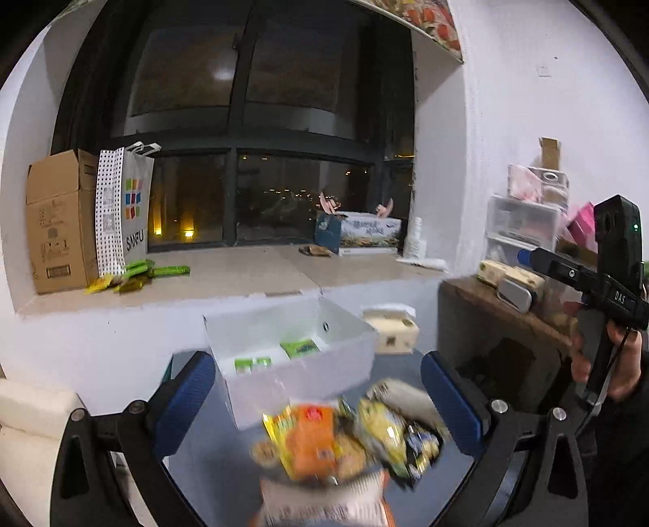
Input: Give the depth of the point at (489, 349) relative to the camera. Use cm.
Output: Approx. 120cm
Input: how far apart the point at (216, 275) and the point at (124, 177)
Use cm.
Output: Approx. 46cm
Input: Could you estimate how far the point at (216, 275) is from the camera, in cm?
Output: Approx. 67cm
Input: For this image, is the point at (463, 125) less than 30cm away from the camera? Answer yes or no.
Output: No
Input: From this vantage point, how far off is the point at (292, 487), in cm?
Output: Approx. 22cm
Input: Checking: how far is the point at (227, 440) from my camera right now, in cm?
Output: Approx. 32cm
